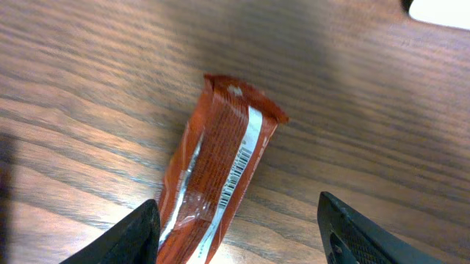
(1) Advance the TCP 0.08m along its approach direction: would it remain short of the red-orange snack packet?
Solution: No.
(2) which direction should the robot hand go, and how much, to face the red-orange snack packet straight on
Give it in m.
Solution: Right by 0.000m, up by 0.029m.
